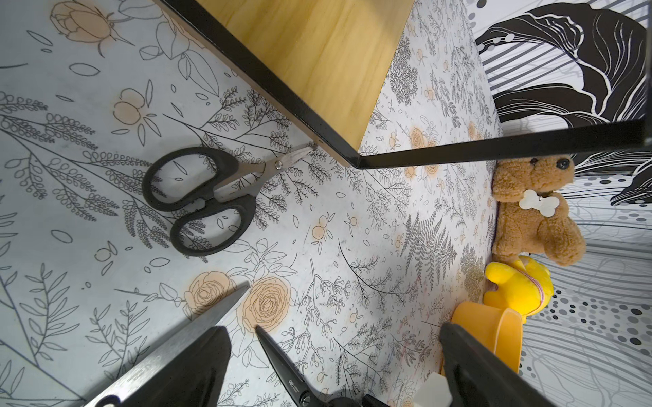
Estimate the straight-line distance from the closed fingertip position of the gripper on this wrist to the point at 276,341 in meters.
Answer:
0.100

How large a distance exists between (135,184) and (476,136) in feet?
1.539

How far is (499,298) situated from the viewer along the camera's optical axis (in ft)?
1.433

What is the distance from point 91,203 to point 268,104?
0.110m

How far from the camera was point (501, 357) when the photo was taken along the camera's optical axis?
16.07 inches

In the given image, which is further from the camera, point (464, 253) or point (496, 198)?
point (496, 198)

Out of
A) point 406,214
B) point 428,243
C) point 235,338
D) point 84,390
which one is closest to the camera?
point 84,390

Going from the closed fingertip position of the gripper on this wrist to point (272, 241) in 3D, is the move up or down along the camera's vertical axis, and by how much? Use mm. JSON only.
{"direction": "up", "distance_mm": 25}

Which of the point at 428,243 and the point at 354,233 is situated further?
the point at 428,243

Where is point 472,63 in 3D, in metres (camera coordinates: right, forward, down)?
(0.236, 0.379, -0.219)

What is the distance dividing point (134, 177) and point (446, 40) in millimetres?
388

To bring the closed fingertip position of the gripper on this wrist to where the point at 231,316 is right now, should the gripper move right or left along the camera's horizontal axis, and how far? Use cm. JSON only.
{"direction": "left", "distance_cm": 6.5}

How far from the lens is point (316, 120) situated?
17.2 centimetres

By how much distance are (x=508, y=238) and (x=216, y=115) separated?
543 millimetres

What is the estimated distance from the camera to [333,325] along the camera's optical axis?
0.210 metres

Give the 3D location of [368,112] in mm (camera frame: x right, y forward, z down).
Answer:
(35, 210, -79)

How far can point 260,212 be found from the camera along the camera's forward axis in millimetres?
162

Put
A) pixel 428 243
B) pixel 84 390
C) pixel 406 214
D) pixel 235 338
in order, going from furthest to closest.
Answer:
pixel 428 243 → pixel 406 214 → pixel 235 338 → pixel 84 390

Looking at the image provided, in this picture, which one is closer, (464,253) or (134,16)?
(134,16)

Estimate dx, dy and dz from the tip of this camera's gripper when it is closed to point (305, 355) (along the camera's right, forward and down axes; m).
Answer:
(-0.020, 0.095, 0.067)

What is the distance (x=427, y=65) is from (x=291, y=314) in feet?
1.022

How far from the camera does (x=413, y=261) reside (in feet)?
0.952

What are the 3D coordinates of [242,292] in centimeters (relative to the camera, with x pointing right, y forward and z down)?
(-5.8, 15.3, 5.5)

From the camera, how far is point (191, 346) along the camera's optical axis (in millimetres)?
80

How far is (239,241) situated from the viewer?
154 millimetres

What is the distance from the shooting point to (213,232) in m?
0.144
